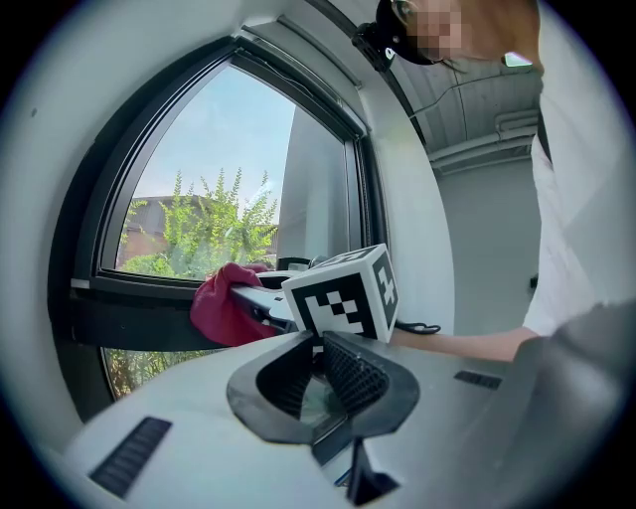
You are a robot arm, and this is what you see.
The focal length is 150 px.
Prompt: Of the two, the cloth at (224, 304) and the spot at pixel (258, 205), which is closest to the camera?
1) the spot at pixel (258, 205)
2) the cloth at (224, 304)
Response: 2) the cloth at (224, 304)

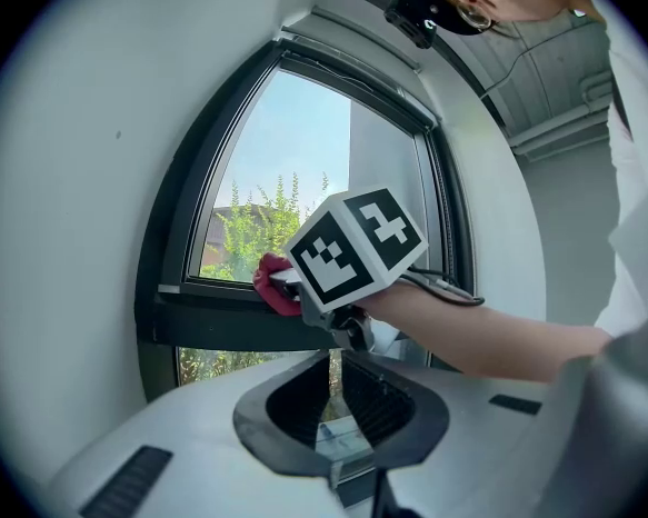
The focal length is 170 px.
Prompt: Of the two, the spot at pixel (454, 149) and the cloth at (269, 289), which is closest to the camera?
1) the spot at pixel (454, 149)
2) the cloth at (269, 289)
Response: 2) the cloth at (269, 289)

